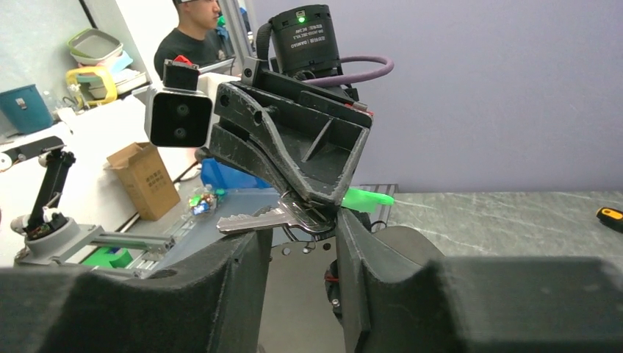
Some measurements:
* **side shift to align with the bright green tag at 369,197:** 3.2 cm to the right.
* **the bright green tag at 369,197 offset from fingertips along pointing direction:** 1.1 cm.
